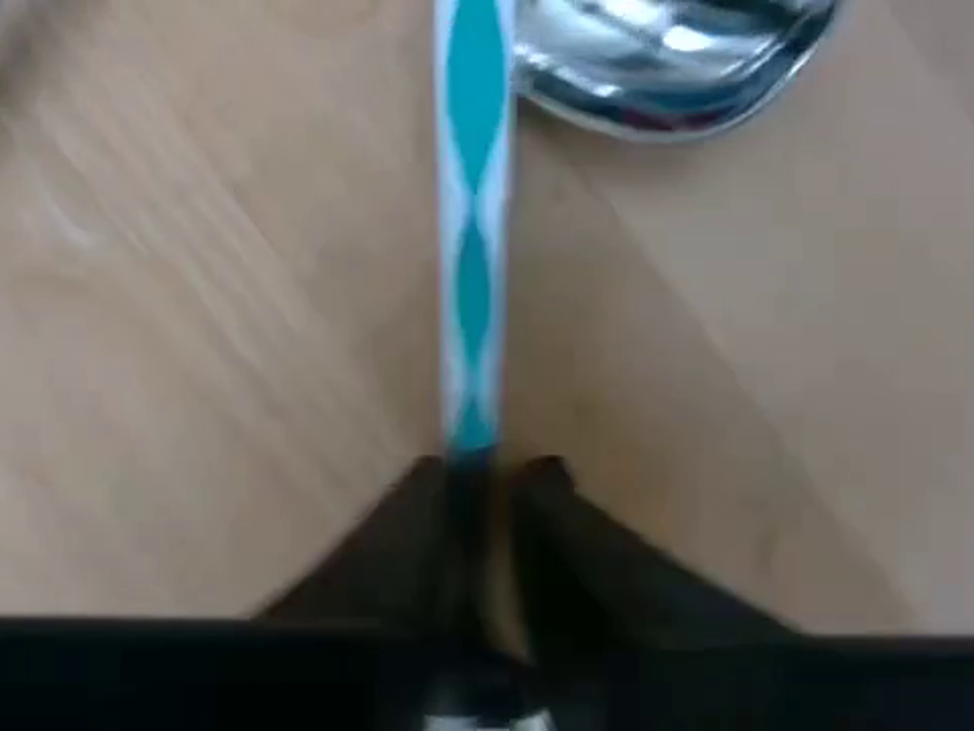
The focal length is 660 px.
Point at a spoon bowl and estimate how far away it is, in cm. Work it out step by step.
Position in the image: (668, 59)
Edge pixels: (516, 71), (798, 71)
Size in pixels = 798 - 516 = 282 px
Physical size ≈ 3.5 cm
Distance = focal length * physical size / size in pixels = 660 * 3.5 / 282 = 8.2 cm
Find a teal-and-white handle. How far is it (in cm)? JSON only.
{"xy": [469, 431], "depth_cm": 9.3}
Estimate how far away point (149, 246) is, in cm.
10.0
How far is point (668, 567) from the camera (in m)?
0.069
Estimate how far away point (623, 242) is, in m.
0.090
